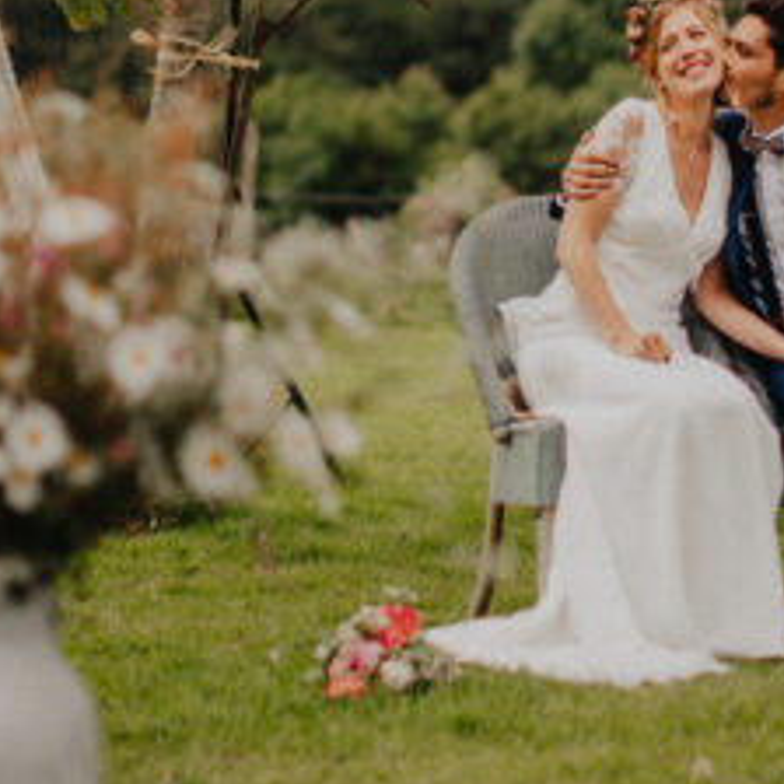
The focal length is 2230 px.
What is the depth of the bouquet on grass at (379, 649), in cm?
516.0
